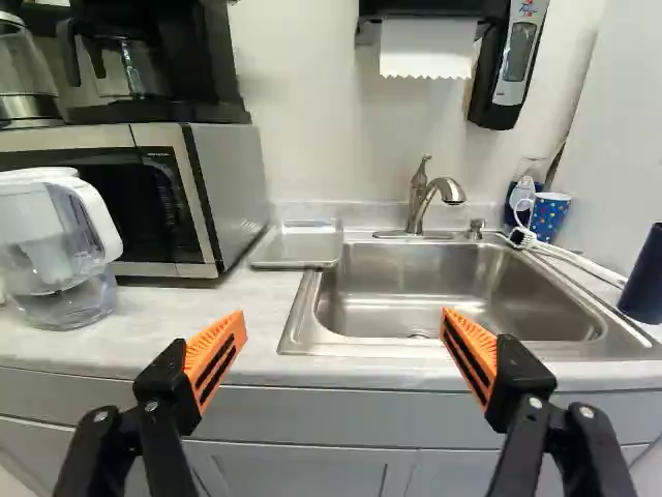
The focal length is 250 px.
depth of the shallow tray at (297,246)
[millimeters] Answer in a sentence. From the lens, the shallow tray at (297,246) is about 735 mm away.
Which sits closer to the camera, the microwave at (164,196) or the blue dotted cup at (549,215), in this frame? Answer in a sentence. In the depth comparison of the microwave at (164,196) and the blue dotted cup at (549,215), the closer one is the microwave.
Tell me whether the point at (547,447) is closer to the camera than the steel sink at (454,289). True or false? true
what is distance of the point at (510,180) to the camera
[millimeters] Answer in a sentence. Looking through the camera, the point at (510,180) is about 811 mm away.
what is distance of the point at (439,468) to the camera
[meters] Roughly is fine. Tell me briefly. The depth of the point at (439,468) is 0.46 m.
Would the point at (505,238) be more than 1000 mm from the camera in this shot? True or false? false
